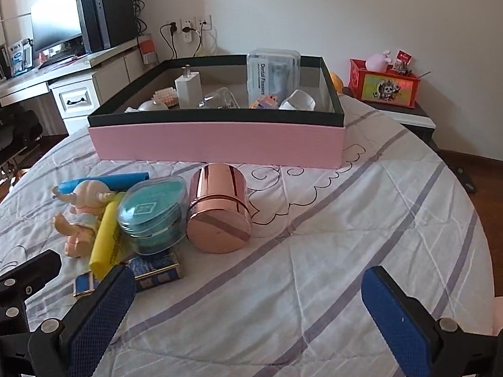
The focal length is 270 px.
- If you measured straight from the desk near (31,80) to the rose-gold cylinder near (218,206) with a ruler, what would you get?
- 144.3 cm.
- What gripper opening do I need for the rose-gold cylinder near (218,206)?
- 3.8 cm.
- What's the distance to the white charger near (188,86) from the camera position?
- 34.6 cm.
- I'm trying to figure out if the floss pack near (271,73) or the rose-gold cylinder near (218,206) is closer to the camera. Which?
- The rose-gold cylinder.
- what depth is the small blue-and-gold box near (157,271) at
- 16.7 cm.
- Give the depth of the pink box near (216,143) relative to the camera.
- 26.4 cm.
